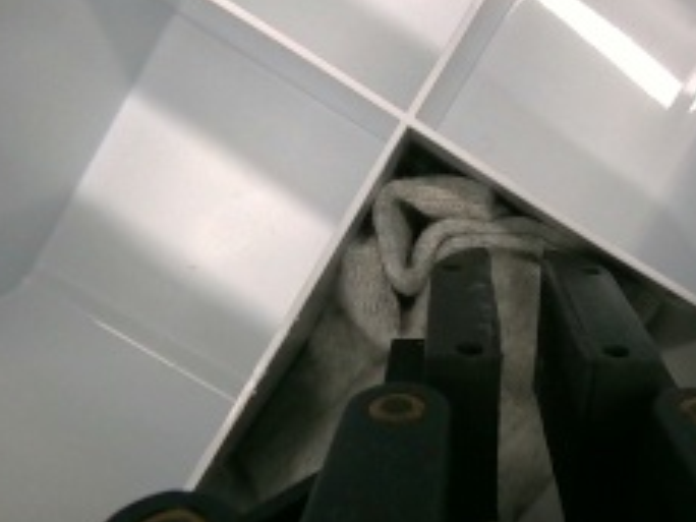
> Camera-to-grey sock @ (x=456, y=230) range? Give it in centimetres. Round it.
Roughly 11 centimetres
> Distance of point (x=13, y=306) from the lens? Give it in centimetres. Round it.
Roughly 15 centimetres
> How far away does point (x=276, y=90) sit from the point where this was shot? Give it in centimetres. Round it.
Roughly 15 centimetres
> What's the range from the camera to point (x=199, y=325)? Give it in centimetres. Round it.
Roughly 16 centimetres
> Are the camera and point (x=16, y=325) more than 25 centimetres apart? Reply YES or NO.
NO
> Would you say point (x=193, y=239) sits under 40 centimetres away from the camera? Reply YES or NO.
YES
